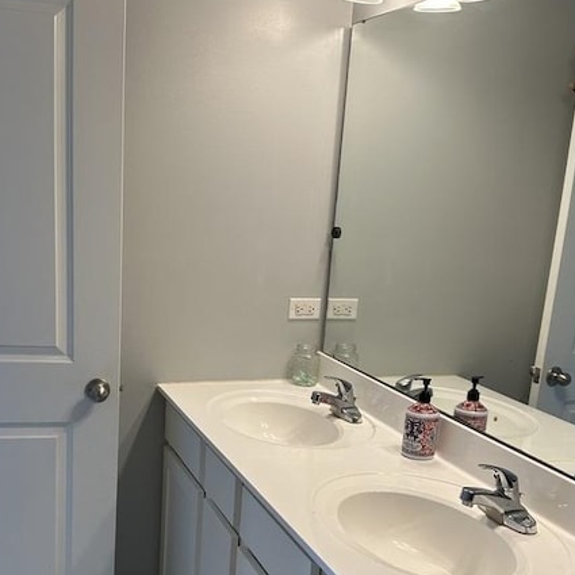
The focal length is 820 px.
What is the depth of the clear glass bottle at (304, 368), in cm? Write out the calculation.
Opposite edges: (303, 343), (302, 387)
True size ≈ 14.7 cm
Size in the image = √((303 − 302)² + (387 − 343)²) = 44 px
Distance = focal length × true size / size in the image = 820 × 14.7 / 44 = 274.0 cm
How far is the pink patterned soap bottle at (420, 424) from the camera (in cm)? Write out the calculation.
Opposite edges: (427, 378), (416, 460)
True size ≈ 21.5 cm
Size in the image = √((427 − 416)² + (460 − 378)²) = 83 px
Distance = focal length × true size / size in the image = 820 × 21.5 / 83 = 212.4 cm
